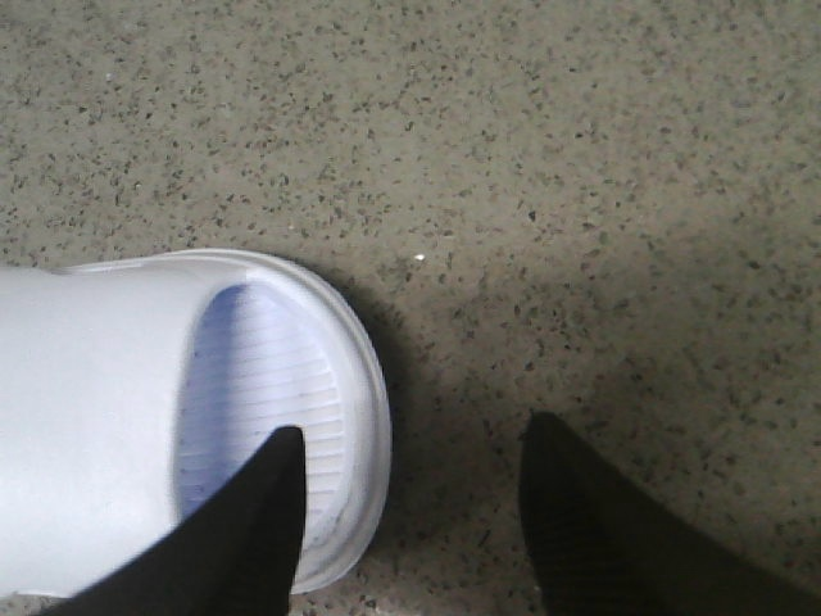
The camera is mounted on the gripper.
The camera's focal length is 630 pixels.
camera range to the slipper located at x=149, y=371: 0.158 m
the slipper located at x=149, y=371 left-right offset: 0.067 m to the left
